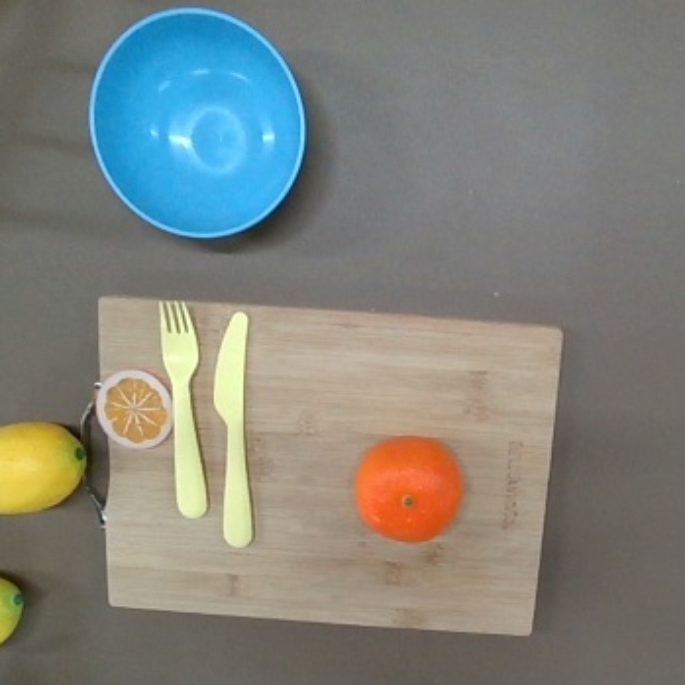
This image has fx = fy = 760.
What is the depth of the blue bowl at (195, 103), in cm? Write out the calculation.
Actual size ≈ 13.6 cm
Edge pixels: (198, 8), (198, 236)
Apparent size = 236 - 8 = 228 px
Distance from the camera = focal length · actual size / apparent size = 760 · 13.6 / 228 = 45.3 cm
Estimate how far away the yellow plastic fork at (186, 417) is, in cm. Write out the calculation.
Actual size ≈ 15.7 cm
Edge pixels: (175, 303), (196, 516)
Apparent size = √((196 - 175)² + (516 - 303)²) = 214 px
Distance from the camera = focal length · actual size / apparent size = 760 · 15.7 / 214 = 55.8 cm
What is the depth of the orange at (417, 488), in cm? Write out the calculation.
Actual size ≈ 7.2 cm
Edge pixels: (356, 488), (462, 488)
Apparent size = 462 - 356 = 106 px
Distance from the camera = focal length · actual size / apparent size = 760 · 7.2 / 106 = 51.6 cm
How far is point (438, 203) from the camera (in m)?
0.531
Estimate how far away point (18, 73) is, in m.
0.513
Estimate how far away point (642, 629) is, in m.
0.602
